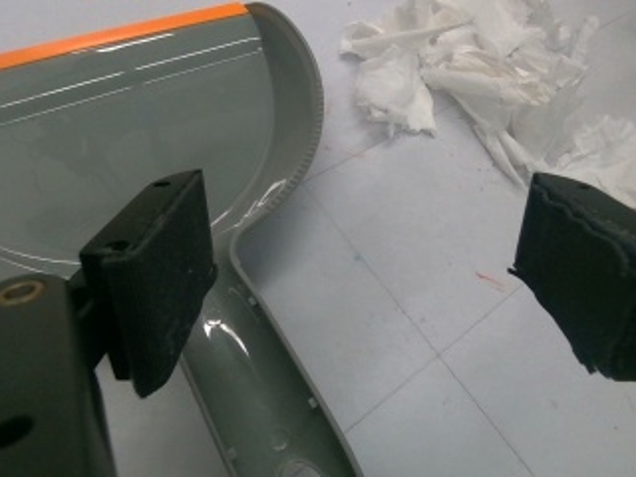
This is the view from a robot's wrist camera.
From the viewpoint of this photo, the point at (x=547, y=358) is 0.166 meters away.
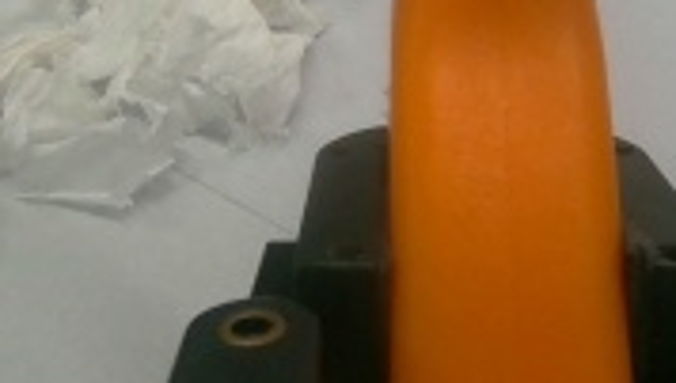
From the viewpoint of this photo, the point at (x=210, y=108) is 0.269 meters away.
